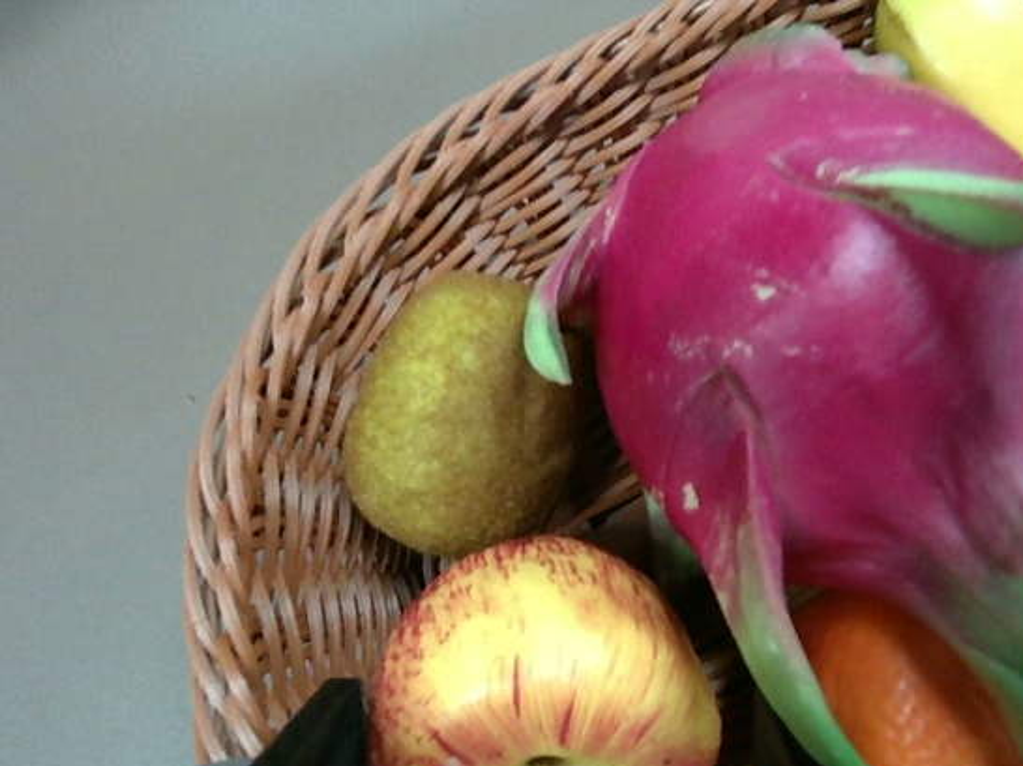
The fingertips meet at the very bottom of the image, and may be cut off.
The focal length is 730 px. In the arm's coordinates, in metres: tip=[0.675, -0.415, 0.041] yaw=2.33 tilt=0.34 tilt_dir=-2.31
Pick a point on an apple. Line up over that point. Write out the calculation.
Apple: pixel (548, 720)
Where the gripper would land: (559, 732)
Error right in the picture: about 0.002 m
Error up in the picture: about 0.006 m
Picture right, in the arm's axes = (cos(yaw), sin(yaw)) = (cos(2.33), sin(2.33)) = (-0.688, 0.725)
Picture up, in the arm's axes = (-sin(yaw), cos(yaw)) = (-0.725, -0.688)
Move = error right * picture right + error up * picture up = 0.002 * (-0.688, 0.725) + 0.006 * (-0.725, -0.688) = (-0.006, -0.003) m
New position = tip + move = (0.675, -0.415) + (-0.006, -0.003) = (0.669, -0.418) m
Distance to move = sqrt((-0.006)^2 + (-0.003)^2) = 0.007 m
Lined up before the move (within 0.02 m)? 0.007 < 0.02, so yes
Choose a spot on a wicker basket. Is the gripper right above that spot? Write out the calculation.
Wicker basket: pixel (296, 590)
Where the gripper would land: (559, 732)
Error right in the picture: about -0.057 m
Error up in the picture: about 0.032 m
Picture right, in the arm's axes = (cos(yaw), sin(yaw)) = (cos(2.33), sin(2.33)) = (-0.688, 0.725)
Picture up, in the arm's axes = (-sin(yaw), cos(yaw)) = (-0.725, -0.688)
Move = error right * picture right + error up * picture up = -0.057 * (-0.688, 0.725) + 0.032 * (-0.725, -0.688) = (0.016, -0.063) m
New position = tip + move = (0.675, -0.415) + (0.016, -0.063) = (0.691, -0.478) m
Distance to move = sqrt(0.016^2 + (-0.063)^2) = 0.065 m
Lined up (within 0.02 m)? 0.065 >= 0.02, so no
